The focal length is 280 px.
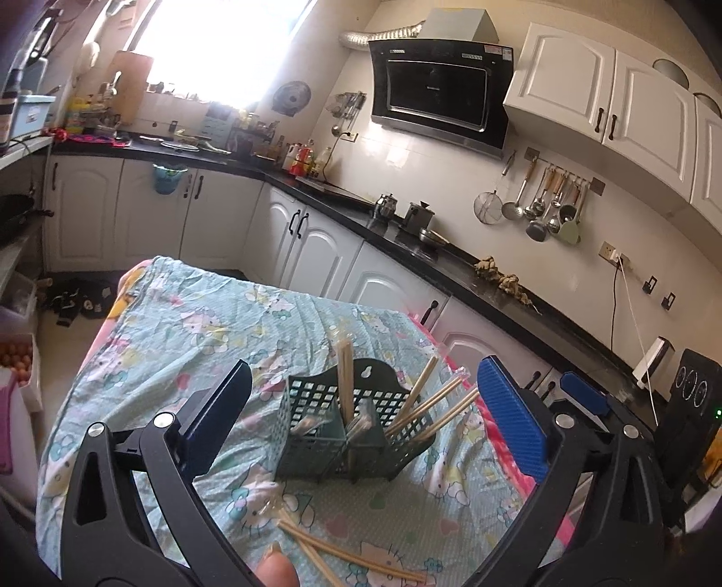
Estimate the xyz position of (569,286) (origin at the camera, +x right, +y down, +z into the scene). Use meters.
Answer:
(0.940, -0.004, 0.999)

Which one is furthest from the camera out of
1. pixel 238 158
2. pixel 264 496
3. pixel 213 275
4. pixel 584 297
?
pixel 238 158

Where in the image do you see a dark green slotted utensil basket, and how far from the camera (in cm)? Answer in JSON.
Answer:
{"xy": [348, 434], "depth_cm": 25.5}

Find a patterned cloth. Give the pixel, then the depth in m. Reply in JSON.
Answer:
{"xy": [181, 343], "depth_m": 0.381}

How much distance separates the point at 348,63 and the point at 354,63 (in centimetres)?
6.8

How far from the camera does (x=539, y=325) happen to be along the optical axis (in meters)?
0.79

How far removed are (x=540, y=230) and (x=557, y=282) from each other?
24.8 cm

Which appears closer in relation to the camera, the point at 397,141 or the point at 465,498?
the point at 465,498

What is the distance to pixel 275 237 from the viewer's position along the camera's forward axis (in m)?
1.39

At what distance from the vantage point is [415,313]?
0.91m

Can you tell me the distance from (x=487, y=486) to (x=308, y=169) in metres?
1.90

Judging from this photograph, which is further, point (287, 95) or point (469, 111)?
point (287, 95)

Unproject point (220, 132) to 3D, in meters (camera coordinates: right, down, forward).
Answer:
(-0.943, -1.047, 1.495)

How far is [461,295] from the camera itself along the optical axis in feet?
2.58

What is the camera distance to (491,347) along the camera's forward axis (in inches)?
29.16

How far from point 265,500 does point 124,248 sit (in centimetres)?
140.7

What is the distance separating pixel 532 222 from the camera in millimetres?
1095

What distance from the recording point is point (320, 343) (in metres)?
0.55

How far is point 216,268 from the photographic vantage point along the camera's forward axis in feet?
5.00
